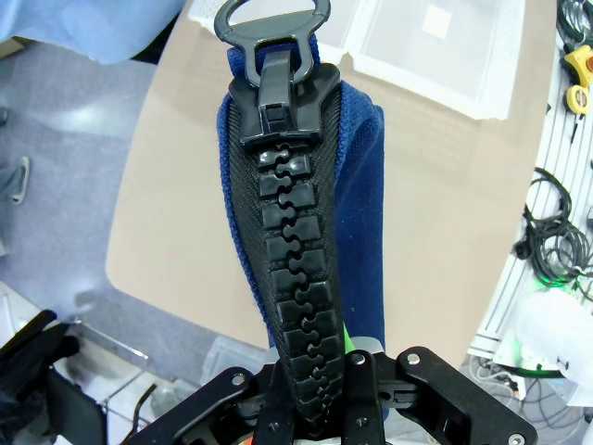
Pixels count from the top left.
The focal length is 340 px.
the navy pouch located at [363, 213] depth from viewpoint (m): 0.133
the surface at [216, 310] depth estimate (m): 0.483
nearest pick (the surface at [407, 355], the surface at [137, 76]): surface at [407, 355]
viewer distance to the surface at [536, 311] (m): 0.548
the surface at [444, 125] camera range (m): 0.429
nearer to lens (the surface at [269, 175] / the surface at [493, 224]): surface at [269, 175]
